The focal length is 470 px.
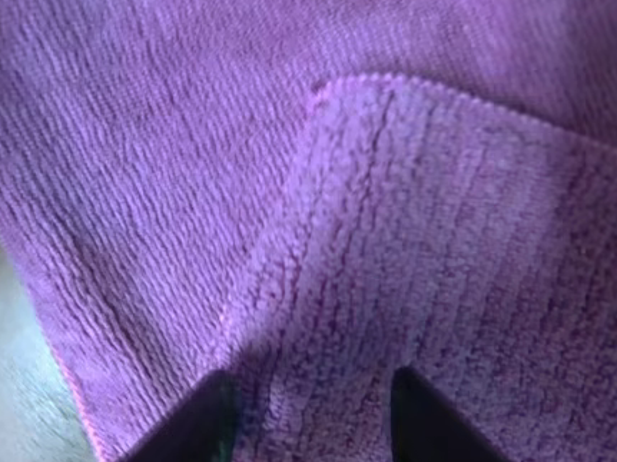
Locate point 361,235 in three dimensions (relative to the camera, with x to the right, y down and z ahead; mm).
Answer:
(11, 1, 94)

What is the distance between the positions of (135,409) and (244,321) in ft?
0.120

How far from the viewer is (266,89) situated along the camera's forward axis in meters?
0.104

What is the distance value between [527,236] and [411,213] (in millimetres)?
24

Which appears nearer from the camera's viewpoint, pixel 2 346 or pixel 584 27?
pixel 584 27

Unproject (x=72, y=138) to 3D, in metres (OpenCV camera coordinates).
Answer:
(-0.053, -0.021, 0.104)

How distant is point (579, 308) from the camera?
0.315 feet

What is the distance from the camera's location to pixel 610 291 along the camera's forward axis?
9.5cm

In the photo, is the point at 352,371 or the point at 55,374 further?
the point at 55,374

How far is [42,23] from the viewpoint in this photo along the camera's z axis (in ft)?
0.343

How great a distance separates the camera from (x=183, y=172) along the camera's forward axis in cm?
10.2

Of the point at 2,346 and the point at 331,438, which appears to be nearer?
the point at 331,438

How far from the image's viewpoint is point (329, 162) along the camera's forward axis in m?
0.095

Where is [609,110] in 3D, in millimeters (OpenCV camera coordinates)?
(64, -25, 98)

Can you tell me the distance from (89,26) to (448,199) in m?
0.088

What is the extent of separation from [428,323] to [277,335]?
3.2 centimetres

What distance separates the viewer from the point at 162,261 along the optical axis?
0.104 meters

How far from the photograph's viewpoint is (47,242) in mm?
105

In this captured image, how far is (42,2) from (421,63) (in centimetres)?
8.6

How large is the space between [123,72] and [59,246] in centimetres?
4.2

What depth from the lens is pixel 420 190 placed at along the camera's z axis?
9.4 centimetres
